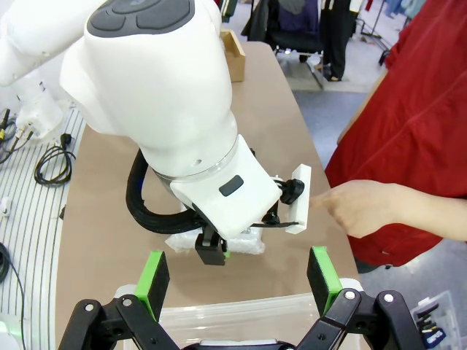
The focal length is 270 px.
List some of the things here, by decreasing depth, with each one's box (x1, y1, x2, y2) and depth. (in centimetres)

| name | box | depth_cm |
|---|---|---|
| black office chair | [242, 0, 324, 88] | 190.9 |
| cardboard box | [220, 30, 246, 82] | 77.7 |
| coiled black cable | [34, 133, 76, 185] | 71.0 |
| clear plastic bag | [166, 228, 265, 254] | 43.8 |
| clear plastic container | [161, 293, 360, 350] | 41.5 |

